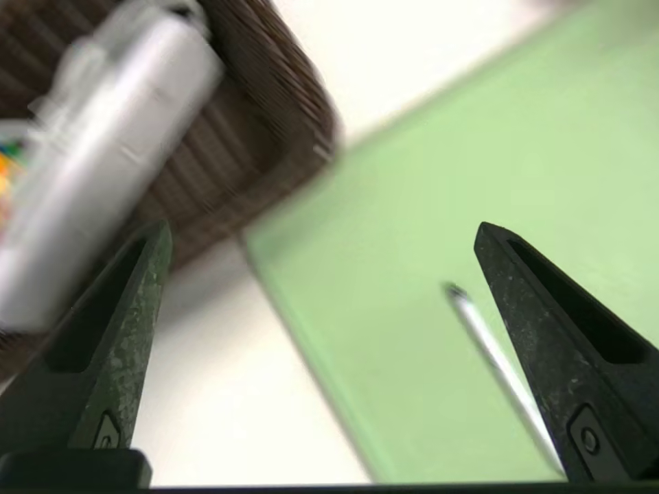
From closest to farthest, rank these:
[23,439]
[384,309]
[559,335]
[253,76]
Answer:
1. [23,439]
2. [559,335]
3. [253,76]
4. [384,309]

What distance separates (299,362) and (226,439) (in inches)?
3.14

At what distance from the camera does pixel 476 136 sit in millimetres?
325

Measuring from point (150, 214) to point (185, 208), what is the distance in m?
0.027

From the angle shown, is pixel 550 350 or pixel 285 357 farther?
pixel 285 357

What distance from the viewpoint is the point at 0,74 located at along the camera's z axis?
279mm

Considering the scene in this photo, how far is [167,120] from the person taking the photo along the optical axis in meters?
0.307

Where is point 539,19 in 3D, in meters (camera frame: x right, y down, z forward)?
(0.149, -0.162, 0.328)

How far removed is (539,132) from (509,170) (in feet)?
0.111

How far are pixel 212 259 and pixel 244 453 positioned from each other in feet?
0.478

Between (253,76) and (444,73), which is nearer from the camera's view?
(253,76)

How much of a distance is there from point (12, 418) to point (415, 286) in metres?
0.277

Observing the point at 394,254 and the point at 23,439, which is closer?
the point at 23,439

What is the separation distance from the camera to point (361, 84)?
33.6cm

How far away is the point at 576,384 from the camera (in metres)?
0.084

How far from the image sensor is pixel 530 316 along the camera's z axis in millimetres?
101

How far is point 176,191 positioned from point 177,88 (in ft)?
0.241

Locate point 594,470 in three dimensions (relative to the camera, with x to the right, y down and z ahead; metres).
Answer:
(0.045, 0.038, 0.079)

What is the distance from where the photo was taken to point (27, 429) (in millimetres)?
63

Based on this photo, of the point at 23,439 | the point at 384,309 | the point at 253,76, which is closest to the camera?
the point at 23,439

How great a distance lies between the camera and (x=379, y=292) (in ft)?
1.049

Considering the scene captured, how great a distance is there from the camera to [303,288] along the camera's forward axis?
32.3 cm

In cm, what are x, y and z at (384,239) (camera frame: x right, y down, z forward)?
(3.9, -0.5, 32.3)
